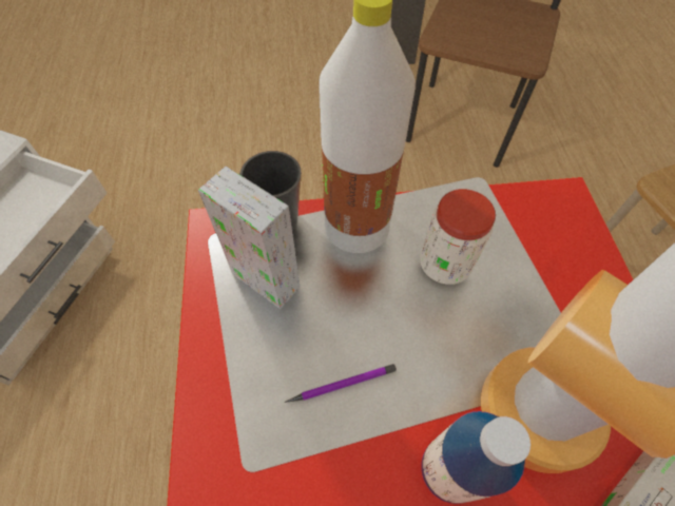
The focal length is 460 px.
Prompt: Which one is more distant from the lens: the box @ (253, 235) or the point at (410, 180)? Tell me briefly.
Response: That would be the point at (410, 180).

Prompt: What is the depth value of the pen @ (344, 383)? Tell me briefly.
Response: Close to 50.1 cm.

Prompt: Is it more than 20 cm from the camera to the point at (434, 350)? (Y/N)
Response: Y

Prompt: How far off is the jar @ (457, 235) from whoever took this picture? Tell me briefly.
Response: About 48.4 cm from the camera.

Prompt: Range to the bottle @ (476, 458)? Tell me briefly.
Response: The depth is 33.2 cm.

